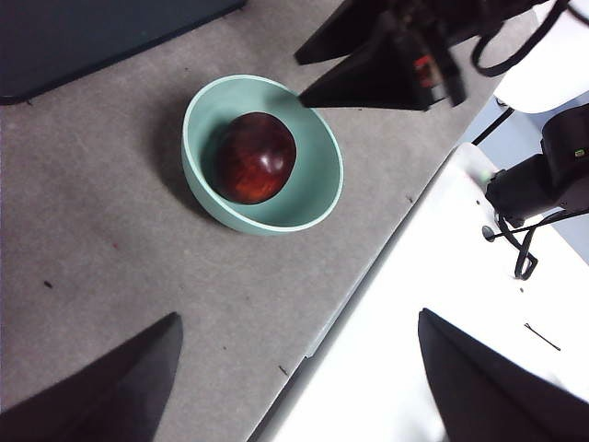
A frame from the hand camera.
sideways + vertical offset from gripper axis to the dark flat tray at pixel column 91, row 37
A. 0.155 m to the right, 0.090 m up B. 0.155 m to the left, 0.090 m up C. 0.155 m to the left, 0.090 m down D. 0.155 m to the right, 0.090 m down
B
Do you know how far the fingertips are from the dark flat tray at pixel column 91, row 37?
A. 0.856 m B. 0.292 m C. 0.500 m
B
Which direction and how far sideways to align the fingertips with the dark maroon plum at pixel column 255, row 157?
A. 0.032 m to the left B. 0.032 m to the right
A
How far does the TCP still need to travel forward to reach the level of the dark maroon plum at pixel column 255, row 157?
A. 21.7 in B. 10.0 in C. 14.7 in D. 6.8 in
D
